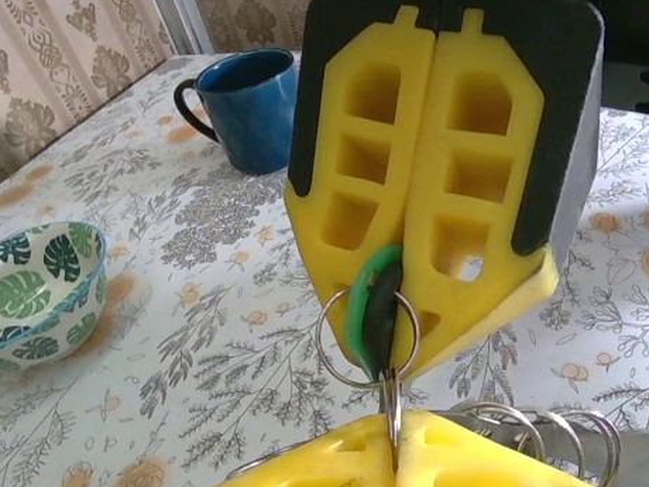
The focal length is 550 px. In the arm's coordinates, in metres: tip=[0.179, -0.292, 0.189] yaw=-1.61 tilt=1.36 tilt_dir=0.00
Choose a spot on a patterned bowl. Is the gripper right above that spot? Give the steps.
Patterned bowl: at (17, 307)
Where the gripper would land: below the picture
Error right in the picture ≈ -0.302 m
Error up in the picture ≈ 0.227 m
Picture right, in the arm's axes = (cos(yaw), sin(yaw)) = (cos(-1.61), sin(-1.61)) = (-0.039, -0.999)
Picture up, in the arm's axes = (-sin(yaw), cos(yaw)) = (0.999, -0.039)
Move = error right × picture right + error up × picture up = -0.302 × (-0.039, -0.999) + 0.227 × (0.999, -0.039) = (0.239, 0.293) m
Goal = tip + move = (0.179, -0.292) + (0.239, 0.293) = (0.418, 0.001) m
Distance to move = √(0.239² + 0.293²) = 0.378 m
Lined up (within 0.02 m)? 0.378 ≥ 0.02, so no
